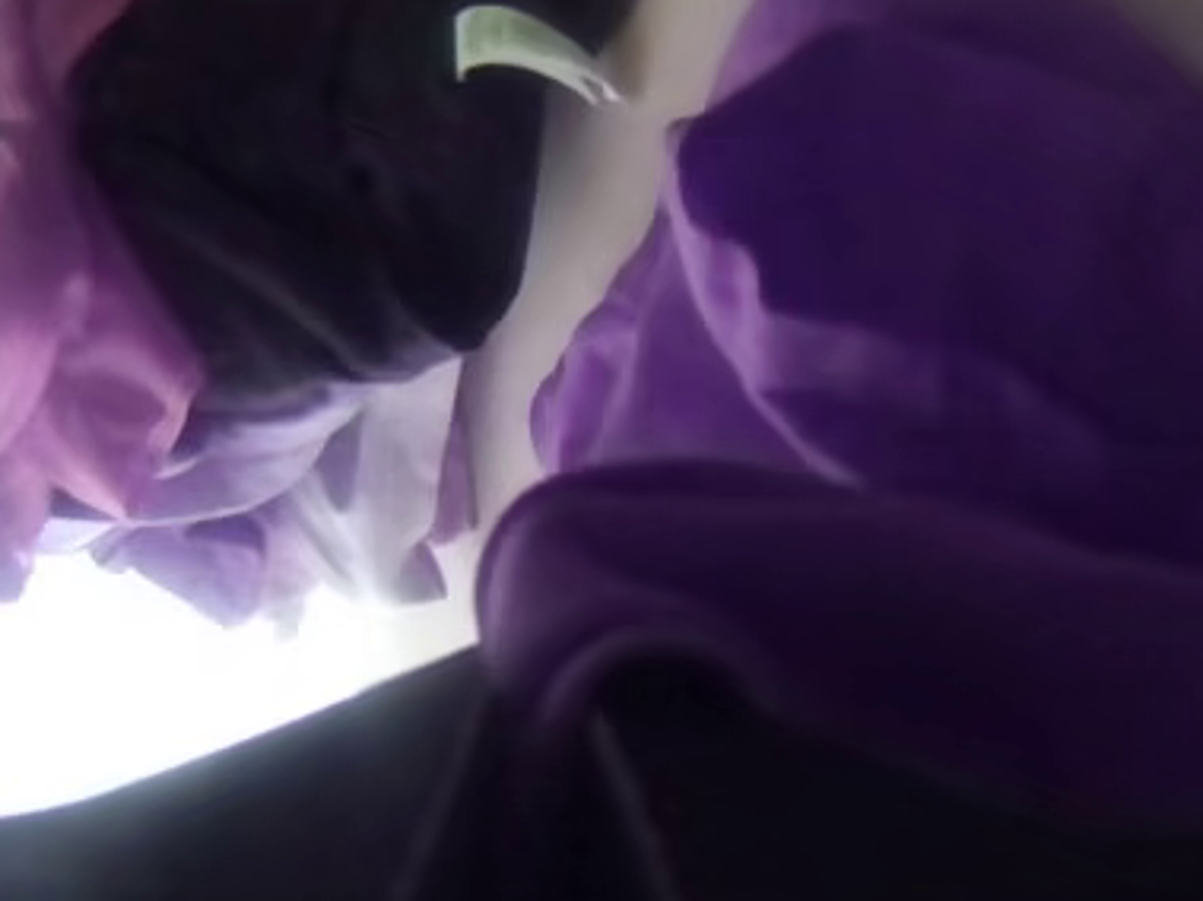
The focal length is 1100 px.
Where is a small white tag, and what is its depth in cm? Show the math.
Position in the image: (503, 39)
Edge pixels: (456, 39), (599, 64)
Apparent span = sqrt((599 - 456)^2 + (64 - 39)^2) = 145 px
Actual span: about 3.6 cm
Distance from the camera = focal length * actual span / apparent span = 1100 * 3.6 / 145 = 27.3 cm
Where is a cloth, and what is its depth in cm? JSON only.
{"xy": [979, 230], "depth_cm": 13.5}
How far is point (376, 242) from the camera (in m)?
0.28
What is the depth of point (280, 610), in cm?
46.2
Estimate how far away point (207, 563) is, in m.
0.41
